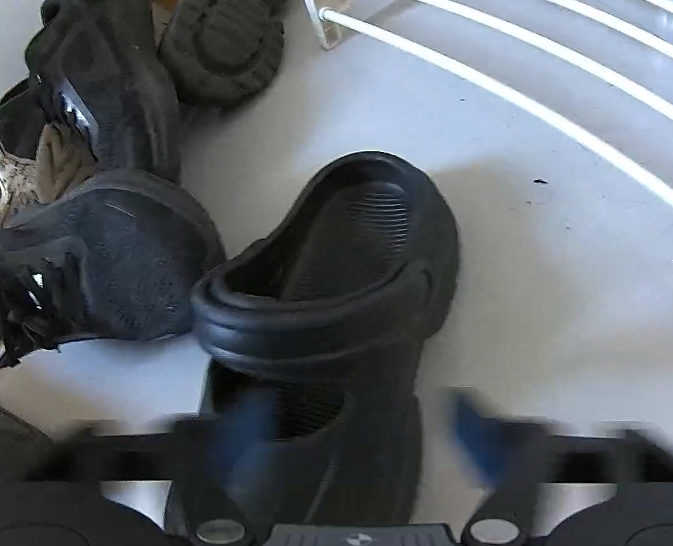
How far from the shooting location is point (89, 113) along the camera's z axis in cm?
30.8

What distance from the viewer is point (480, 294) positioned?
0.853 feet

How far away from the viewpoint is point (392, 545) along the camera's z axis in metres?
0.053

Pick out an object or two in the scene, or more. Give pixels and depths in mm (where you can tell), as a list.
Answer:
- black clog (352, 264)
- upturned sole (227, 24): 374 mm
- white wire shoe rack (578, 54)

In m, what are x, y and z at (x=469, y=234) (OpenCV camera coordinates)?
(0.082, -0.024, 0.280)

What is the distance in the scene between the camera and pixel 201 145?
413 millimetres

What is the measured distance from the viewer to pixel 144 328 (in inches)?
10.66

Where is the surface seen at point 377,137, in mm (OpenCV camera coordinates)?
(30, -102, 341)

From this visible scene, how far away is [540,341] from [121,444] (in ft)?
0.719

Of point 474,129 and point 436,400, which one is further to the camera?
point 474,129

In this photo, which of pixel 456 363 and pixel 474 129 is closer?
pixel 456 363

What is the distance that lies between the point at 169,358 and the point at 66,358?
0.421ft

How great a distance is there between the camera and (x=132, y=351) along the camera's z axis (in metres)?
0.333

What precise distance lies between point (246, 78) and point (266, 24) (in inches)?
2.96

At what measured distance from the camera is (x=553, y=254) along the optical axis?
0.834ft

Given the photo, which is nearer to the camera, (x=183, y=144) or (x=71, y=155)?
(x=71, y=155)

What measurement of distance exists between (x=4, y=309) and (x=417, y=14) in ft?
1.415

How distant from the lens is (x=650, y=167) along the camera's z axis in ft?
0.832
